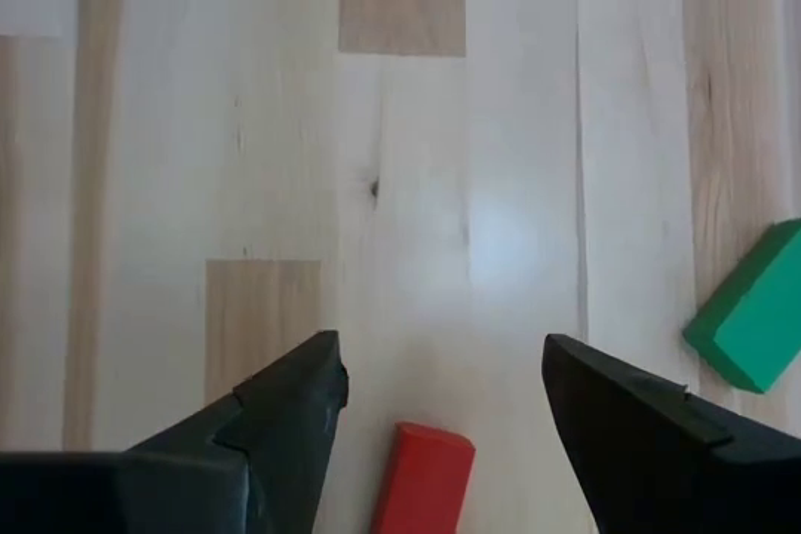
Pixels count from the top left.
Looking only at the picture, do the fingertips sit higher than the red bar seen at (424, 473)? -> yes
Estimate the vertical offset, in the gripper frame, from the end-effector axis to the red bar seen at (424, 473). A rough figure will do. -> down 6 centimeters
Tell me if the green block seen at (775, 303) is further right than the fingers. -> yes
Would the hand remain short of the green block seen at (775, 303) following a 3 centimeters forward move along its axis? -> yes
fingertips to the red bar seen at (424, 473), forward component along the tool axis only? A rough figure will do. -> approximately 2 centimeters
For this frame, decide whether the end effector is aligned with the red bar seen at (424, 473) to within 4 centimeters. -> no
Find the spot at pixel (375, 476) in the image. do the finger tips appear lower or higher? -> higher
